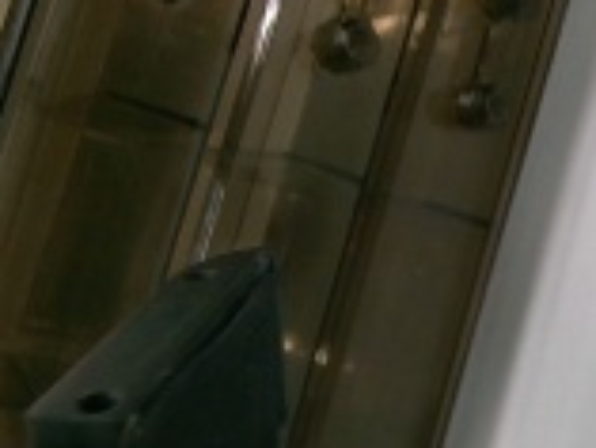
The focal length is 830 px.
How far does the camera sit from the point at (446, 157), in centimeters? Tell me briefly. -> The distance from the camera to the point at (446, 157) is 17.9 centimeters.
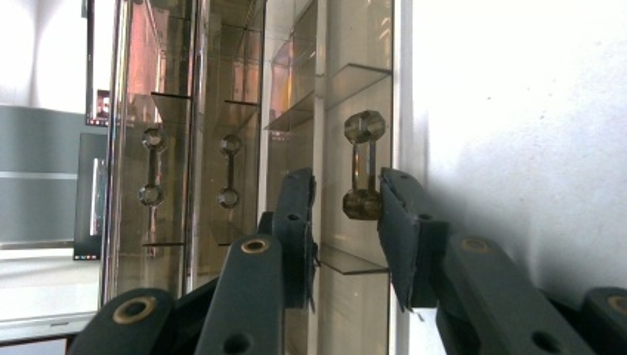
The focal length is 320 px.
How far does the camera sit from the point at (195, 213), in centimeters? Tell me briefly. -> The distance from the camera to the point at (195, 213) is 15.3 centimeters.
